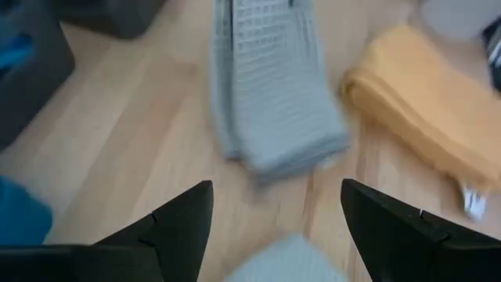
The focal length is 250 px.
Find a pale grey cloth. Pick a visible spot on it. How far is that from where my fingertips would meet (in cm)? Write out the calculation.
Where the fingertips would meet: at (276, 188), depth ≈ 11.0 cm
Pale grey cloth: at (280, 128), depth ≈ 23.3 cm
Ahead = object depth - fingertip depth = 23.3 - 11.0 = 12.3 cm
Right of the fingertips ≈ 1.6 cm
Down from the fingertips ≈ -3.3 cm
Distance = √(ahead² + right² + down²) = √(12.3² + 1.6² + (-3.3)²) = 12.8 cm
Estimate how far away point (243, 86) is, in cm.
22.9
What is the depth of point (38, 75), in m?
0.21
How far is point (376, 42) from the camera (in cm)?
28.6
